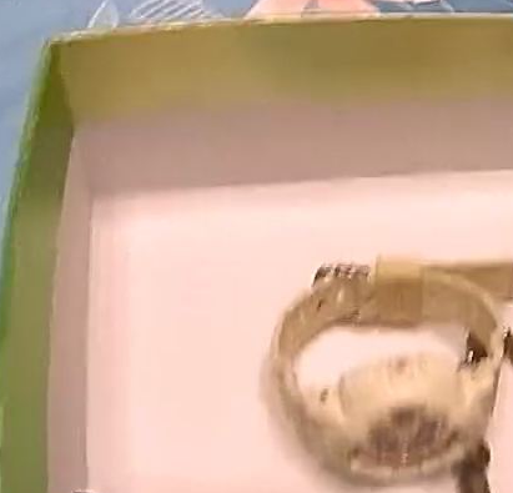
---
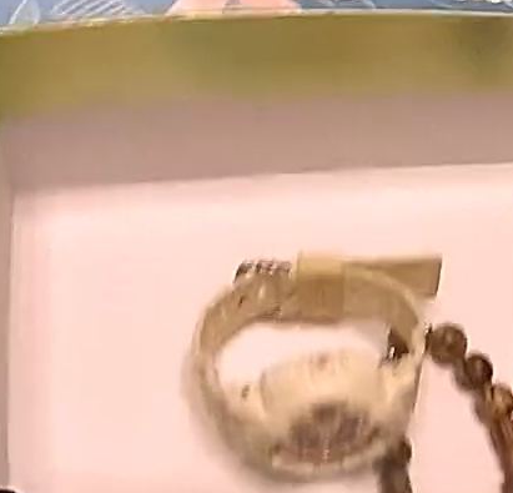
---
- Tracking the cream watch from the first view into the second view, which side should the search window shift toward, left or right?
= left
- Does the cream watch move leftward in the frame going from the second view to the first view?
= no
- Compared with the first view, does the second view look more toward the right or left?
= right
